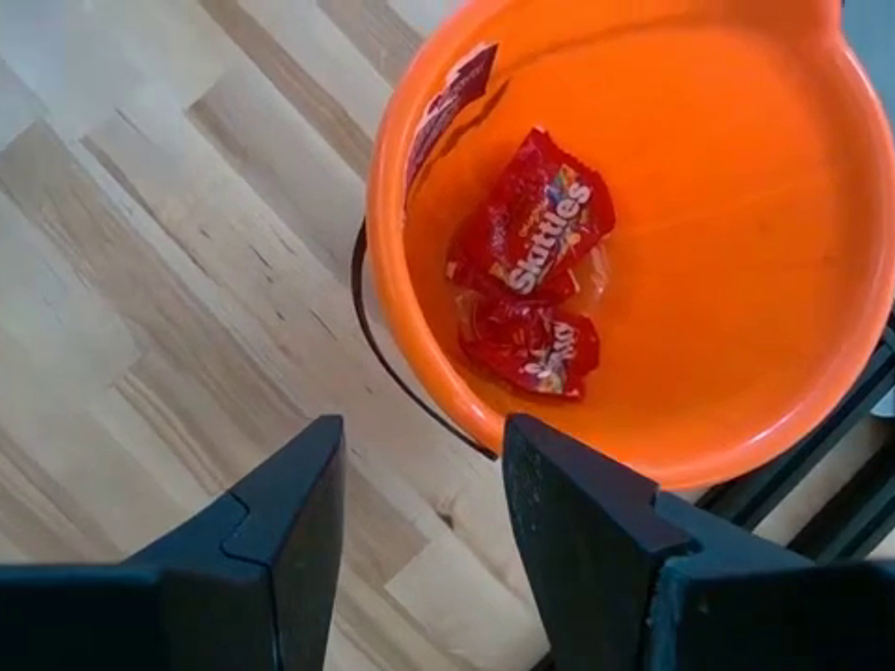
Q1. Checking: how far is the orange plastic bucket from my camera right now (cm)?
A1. I'd say 21.8 cm.

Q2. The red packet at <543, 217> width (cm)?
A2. It measures about 7.3 cm.

